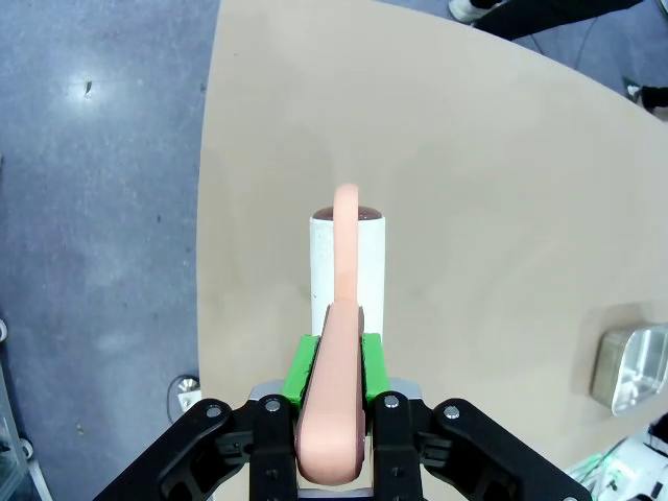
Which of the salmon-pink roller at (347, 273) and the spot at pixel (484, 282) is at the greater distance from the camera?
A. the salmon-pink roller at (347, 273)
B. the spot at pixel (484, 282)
B. the spot at pixel (484, 282)

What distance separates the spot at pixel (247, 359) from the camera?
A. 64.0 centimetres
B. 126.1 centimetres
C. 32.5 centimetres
C. 32.5 centimetres

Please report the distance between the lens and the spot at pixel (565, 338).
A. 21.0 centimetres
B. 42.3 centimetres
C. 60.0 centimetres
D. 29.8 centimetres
B. 42.3 centimetres

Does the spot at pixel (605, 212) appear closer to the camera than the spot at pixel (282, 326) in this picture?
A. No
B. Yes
A. No

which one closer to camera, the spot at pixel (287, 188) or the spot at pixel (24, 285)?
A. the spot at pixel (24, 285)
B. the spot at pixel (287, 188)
B. the spot at pixel (287, 188)

